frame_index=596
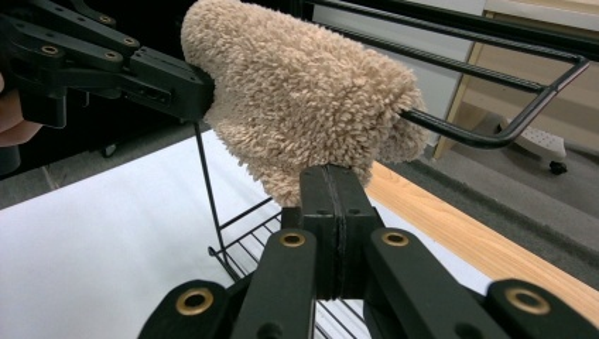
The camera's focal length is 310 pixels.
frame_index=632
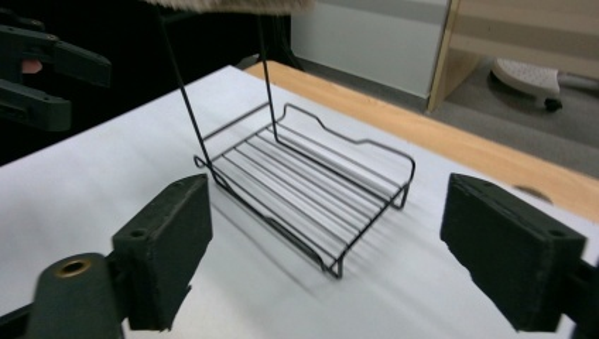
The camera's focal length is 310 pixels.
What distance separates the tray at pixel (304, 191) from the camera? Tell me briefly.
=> Roughly 36.2 centimeters.
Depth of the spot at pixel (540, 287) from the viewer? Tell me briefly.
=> Roughly 6.5 centimeters.
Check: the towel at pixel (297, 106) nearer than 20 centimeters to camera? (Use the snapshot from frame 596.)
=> yes
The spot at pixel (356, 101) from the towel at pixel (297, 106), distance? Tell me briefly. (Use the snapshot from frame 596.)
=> Around 2.4 centimeters, point to point.
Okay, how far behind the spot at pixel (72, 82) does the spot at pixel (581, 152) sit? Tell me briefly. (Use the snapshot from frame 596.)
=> Around 144.5 centimeters, I think.
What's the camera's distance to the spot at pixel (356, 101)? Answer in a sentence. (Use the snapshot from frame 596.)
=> Its depth is about 12.0 centimeters.
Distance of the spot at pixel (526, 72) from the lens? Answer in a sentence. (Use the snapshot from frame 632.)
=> It's about 150.3 centimeters away.
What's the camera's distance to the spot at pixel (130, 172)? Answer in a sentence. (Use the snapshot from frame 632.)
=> Its depth is about 41.0 centimeters.
